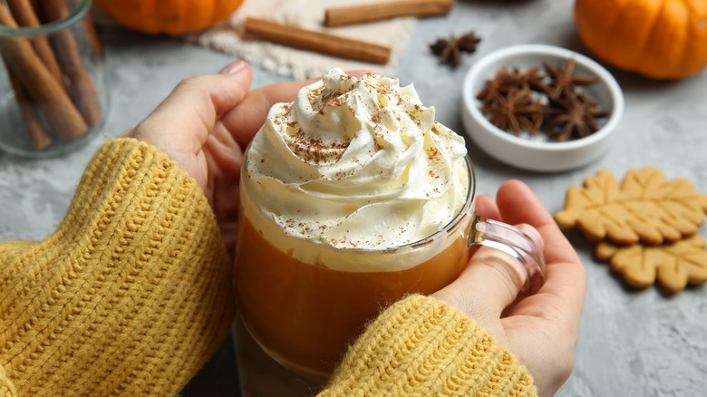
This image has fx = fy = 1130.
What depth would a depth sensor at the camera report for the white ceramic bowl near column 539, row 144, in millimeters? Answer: Depth: 584 mm.
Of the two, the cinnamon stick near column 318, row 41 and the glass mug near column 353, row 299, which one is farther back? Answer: That's the cinnamon stick.
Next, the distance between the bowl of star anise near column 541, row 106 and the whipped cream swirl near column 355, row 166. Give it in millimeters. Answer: Around 242 mm.
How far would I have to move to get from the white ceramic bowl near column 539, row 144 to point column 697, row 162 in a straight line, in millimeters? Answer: About 91 mm.
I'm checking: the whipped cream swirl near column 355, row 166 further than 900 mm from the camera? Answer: no
